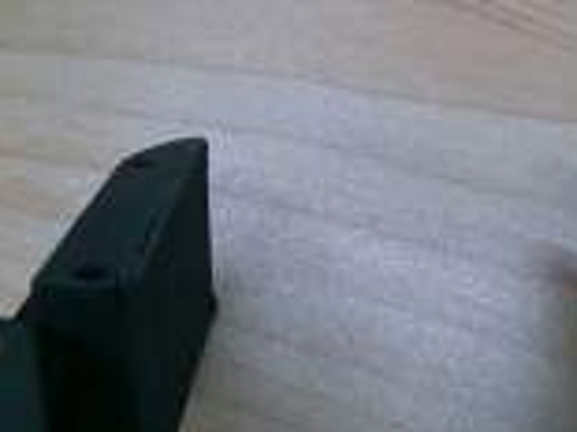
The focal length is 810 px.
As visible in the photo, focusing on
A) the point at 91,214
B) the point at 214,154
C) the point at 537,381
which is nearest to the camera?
the point at 91,214

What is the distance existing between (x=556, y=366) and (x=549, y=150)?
0.04m

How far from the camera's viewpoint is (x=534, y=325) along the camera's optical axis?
0.463 feet

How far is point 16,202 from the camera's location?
0.520 ft

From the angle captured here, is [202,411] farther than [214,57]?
No

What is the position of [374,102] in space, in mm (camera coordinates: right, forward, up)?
(17, 160, 23)

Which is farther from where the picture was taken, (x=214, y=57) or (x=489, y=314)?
(x=214, y=57)

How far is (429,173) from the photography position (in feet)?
0.50

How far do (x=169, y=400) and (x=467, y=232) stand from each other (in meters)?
0.08

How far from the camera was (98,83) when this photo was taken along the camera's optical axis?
6.58 inches

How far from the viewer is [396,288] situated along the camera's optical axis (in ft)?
0.48

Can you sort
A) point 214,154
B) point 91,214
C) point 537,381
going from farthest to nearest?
1. point 214,154
2. point 537,381
3. point 91,214

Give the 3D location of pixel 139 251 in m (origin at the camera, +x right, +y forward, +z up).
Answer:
(-0.014, 0.081, -0.003)

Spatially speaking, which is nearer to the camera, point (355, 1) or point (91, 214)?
point (91, 214)

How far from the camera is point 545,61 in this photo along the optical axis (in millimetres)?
160

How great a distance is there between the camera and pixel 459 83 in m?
0.16

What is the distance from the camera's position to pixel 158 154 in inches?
4.13

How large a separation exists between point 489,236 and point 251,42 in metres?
0.06

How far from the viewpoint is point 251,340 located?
145 mm

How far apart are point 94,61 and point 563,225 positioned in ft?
0.33

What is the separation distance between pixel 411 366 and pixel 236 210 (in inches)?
1.71

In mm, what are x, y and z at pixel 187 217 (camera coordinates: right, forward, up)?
(-12, 96, 0)
